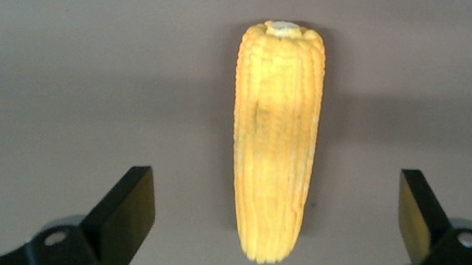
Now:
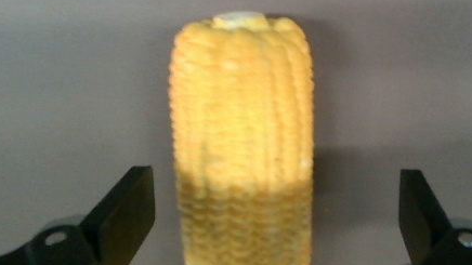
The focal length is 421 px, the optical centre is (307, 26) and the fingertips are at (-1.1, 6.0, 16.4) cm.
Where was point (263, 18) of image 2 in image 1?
[298, 29]
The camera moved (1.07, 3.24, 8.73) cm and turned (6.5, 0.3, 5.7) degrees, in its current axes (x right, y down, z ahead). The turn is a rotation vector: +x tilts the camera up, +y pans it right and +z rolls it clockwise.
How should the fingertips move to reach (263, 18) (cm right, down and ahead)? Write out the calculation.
Same point in image 1: (298, 29)
Lens distortion: small
Without the rotation = (298, 29) rotated by (-6.5, -0.3, -5.7) degrees = (298, 78)
Shift in y = 78 - 18 = 60 px
Pixels from centre = 78 - 26 = 52 px
Depth = (focal length * move down - pixels from centre * move ahead) / shift = (421 * 3.24 - 52 * 8.73) / 60 = (1364.04 - 453.96) / 60 = 910.08 / 60 = 15.2 cm
Right of the camera = (x - centre x) * depth / focal length = (263 - 307) * 15.2 / 421 = -1.6 cm
Down from the camera = (y - centre y) * depth / focal length = (18 - 26) * 15.2 / 421 = -0.3 cm
From the fingertips = (right, down, depth) - fingertips = (-1.6, -0.3, 15.2) - (-1.1, 6.0, 16.4) = (-0.5, -6.3, -1.2) cm
Would the fingertips close on that exact spot? no
